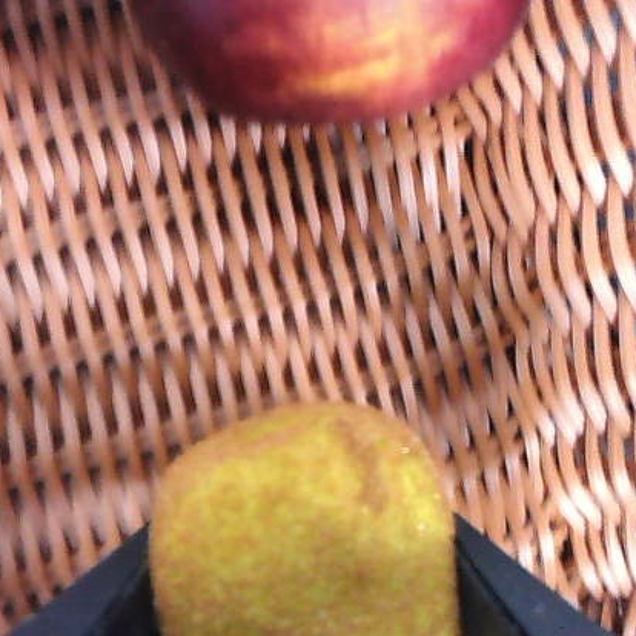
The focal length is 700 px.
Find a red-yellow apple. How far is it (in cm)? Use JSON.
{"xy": [268, 60], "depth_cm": 10.2}
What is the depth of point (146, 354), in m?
0.142
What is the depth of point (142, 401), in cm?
14.3
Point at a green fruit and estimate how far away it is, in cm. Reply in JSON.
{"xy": [301, 538], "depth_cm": 9.2}
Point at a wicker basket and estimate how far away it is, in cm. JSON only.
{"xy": [72, 269], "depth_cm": 14.2}
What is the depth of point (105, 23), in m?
0.139
